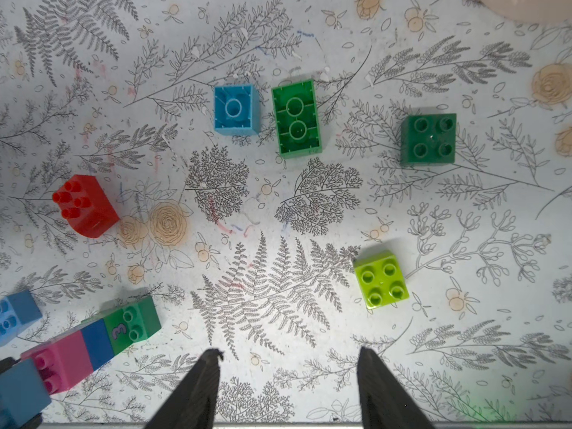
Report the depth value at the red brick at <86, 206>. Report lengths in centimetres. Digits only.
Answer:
23.2
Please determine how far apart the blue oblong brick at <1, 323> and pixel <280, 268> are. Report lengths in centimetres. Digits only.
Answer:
28.5
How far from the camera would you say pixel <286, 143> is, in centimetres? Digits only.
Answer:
20.2
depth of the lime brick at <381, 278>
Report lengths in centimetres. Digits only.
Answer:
19.1
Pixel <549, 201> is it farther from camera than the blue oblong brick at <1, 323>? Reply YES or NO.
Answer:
NO.
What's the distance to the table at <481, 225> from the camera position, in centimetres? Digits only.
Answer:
19.4
